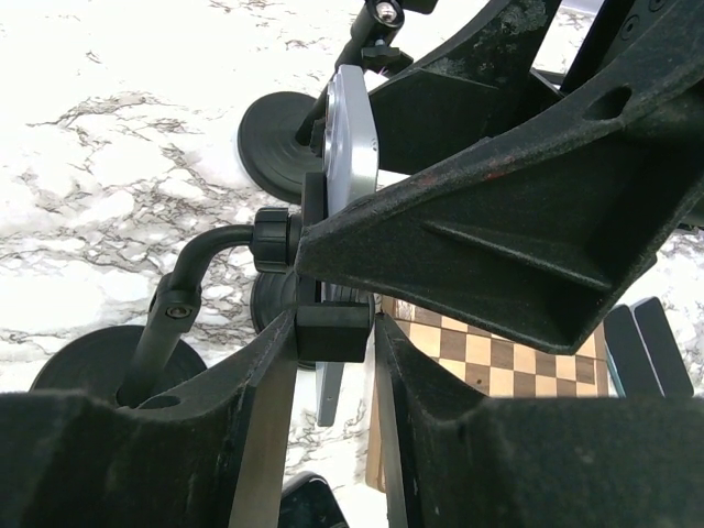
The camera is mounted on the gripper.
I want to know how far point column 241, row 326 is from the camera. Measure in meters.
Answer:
0.355 m, roughly.
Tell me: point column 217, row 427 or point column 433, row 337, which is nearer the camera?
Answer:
point column 217, row 427
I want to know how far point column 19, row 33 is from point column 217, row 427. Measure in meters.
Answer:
It's about 0.420 m.
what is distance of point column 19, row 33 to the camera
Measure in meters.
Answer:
Approximately 0.334 m.
